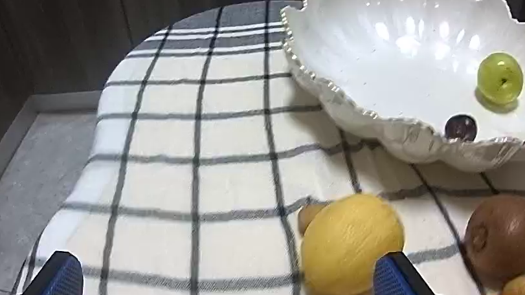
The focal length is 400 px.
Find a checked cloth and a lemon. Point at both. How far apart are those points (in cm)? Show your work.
Checked cloth: at (181, 160), depth ≈ 31.9 cm
Lemon: at (351, 245), depth ≈ 19.5 cm
Gap in the image plane ≈ 10.9 cm
Depth gap = 31.9 - 19.5 = 12.4 cm
Distance = √(gap in the image plane² + depth gap²) = √(10.9² + 12.4²) = 16.5 cm
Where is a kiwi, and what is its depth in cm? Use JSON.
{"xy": [509, 230], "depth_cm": 18.9}
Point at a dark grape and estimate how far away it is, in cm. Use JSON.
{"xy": [461, 127], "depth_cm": 27.6}
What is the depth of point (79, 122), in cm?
115.6
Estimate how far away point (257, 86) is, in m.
0.382
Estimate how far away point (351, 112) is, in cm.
26.0
